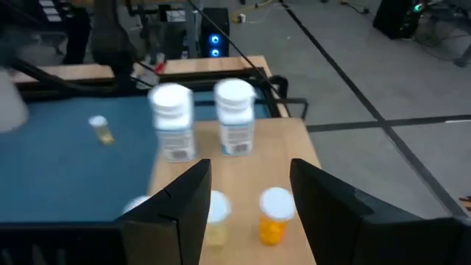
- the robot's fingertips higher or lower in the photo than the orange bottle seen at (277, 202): Higher
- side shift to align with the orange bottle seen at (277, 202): Right: 1 inch
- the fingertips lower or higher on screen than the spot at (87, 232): Higher
